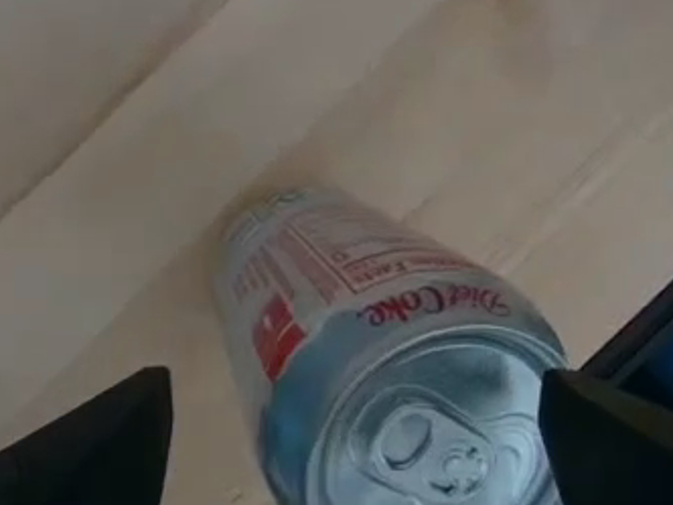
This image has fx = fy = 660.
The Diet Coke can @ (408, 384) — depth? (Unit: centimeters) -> 11.2 centimetres
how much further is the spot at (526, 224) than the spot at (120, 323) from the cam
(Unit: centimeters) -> 3.4 centimetres
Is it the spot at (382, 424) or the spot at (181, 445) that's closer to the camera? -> the spot at (382, 424)
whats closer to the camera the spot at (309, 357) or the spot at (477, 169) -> the spot at (309, 357)
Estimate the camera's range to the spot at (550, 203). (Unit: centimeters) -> 25.6 centimetres
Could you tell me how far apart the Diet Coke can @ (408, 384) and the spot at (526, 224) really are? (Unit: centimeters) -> 15.9 centimetres
